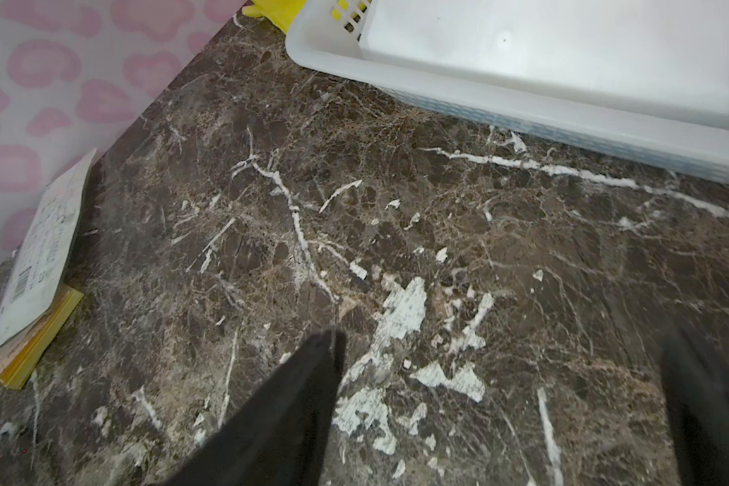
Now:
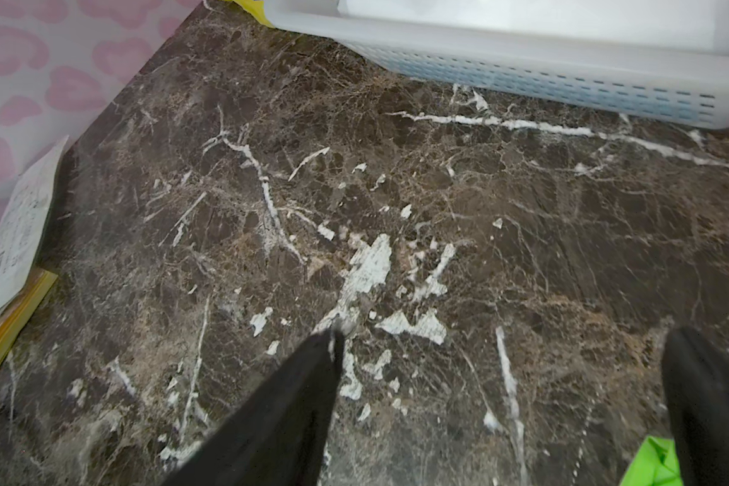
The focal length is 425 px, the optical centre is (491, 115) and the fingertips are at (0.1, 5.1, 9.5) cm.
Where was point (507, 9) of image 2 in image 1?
[525, 59]
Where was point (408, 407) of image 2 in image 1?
[445, 468]
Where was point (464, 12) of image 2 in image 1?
[483, 59]
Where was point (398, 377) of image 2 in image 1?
[434, 434]
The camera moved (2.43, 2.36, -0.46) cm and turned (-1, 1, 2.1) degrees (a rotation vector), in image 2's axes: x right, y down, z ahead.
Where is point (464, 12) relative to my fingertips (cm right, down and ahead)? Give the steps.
Same point in image 1: (483, 59)
Lens distortion: small, but non-square pixels can throw off triangulation
Depth by eye ~ 26.7 cm
Right of the camera ~ -1.7 cm
Down from the camera ~ -6.0 cm
Offset = (right, down, depth) - fingertips = (-1.7, -6.0, 26.7) - (0.1, 5.1, 9.5) = (-1.8, -11.1, 17.2) cm
Would the fingertips close on that exact spot? no
